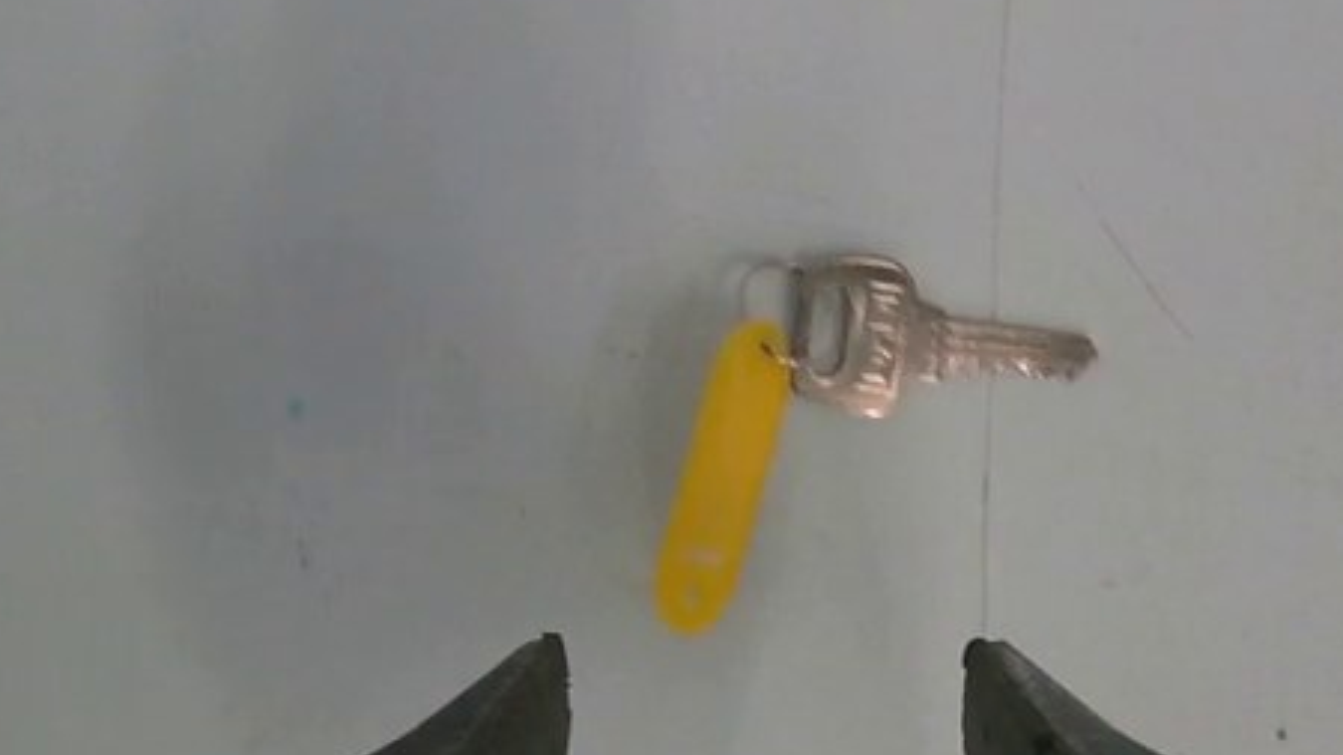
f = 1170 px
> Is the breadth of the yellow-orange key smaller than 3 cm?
yes
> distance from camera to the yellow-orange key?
17.4 cm
